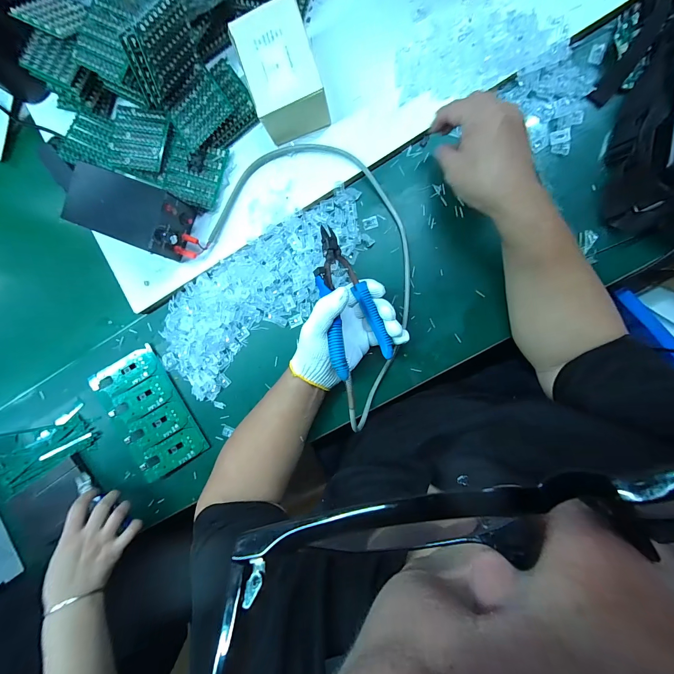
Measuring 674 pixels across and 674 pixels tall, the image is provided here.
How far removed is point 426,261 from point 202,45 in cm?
43.7

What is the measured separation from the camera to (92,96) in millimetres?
440

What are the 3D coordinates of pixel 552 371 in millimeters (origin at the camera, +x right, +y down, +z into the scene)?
(268, 43, 376)

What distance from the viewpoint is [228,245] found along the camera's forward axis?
0.451 meters

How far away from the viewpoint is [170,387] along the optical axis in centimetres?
46.9

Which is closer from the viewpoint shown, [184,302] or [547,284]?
[547,284]

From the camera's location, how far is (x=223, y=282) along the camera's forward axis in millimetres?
445

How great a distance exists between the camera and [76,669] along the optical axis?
33.1 cm

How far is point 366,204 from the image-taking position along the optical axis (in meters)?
0.428

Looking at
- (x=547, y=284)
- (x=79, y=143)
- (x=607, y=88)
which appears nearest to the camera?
(x=547, y=284)

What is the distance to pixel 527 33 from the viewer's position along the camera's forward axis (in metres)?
0.367

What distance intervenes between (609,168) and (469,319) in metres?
0.250

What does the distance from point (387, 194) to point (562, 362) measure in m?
0.310

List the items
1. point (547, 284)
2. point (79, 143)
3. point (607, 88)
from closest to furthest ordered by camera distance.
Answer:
point (547, 284) → point (607, 88) → point (79, 143)

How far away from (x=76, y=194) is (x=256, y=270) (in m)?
0.245

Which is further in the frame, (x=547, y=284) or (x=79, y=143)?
(x=79, y=143)

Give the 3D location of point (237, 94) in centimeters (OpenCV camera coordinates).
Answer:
(-13.6, -33.2, 41.5)

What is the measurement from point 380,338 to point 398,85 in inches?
13.43

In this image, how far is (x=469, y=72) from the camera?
15.08 inches

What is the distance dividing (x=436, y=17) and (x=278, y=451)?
1.961 ft

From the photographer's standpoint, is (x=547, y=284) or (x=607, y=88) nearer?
(x=547, y=284)

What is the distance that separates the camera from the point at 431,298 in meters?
0.427

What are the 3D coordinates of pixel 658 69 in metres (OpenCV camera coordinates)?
(0.379, -0.316, 0.357)
